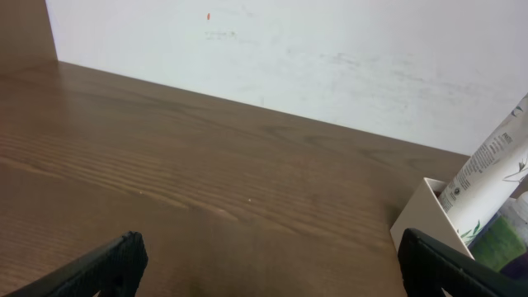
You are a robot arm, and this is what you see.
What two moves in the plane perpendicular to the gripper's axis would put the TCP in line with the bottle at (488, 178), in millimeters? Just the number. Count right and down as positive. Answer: [+202, +57]
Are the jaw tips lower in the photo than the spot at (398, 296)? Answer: no
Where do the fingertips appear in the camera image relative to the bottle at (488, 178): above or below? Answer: below
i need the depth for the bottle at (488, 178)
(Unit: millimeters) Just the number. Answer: 240
